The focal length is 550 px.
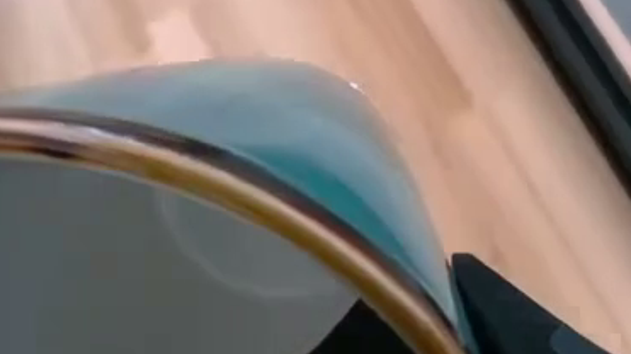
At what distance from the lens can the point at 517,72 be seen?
0.796ft

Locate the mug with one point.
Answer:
(272, 145)

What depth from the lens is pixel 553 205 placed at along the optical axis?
22.8 centimetres

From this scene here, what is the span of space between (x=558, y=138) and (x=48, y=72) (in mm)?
230

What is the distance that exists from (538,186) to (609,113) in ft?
0.141

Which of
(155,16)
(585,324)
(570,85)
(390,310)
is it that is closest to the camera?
(390,310)

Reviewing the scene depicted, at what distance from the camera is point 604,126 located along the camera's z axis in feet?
0.740

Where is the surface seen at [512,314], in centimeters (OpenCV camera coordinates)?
(2.8, 1.9, 7.5)

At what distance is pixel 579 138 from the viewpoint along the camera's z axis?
0.233 metres

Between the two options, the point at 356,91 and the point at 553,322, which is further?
the point at 356,91

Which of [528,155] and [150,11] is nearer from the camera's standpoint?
[528,155]

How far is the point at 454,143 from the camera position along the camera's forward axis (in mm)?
238

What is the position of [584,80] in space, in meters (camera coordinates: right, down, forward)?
(0.115, -0.041, 0.225)

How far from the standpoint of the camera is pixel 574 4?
231 millimetres

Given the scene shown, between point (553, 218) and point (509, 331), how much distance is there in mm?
174

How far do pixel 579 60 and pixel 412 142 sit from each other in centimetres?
8.0

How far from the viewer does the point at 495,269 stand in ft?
0.736

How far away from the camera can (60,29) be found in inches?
10.60
